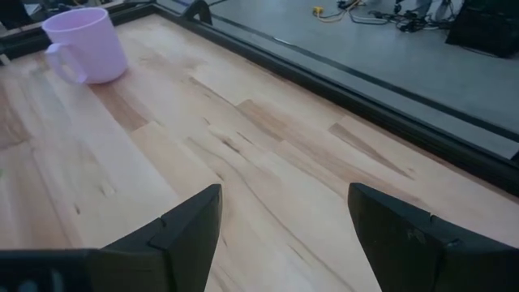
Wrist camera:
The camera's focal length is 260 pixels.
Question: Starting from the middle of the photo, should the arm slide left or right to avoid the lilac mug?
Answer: right

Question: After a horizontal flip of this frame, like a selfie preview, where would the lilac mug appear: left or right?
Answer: right

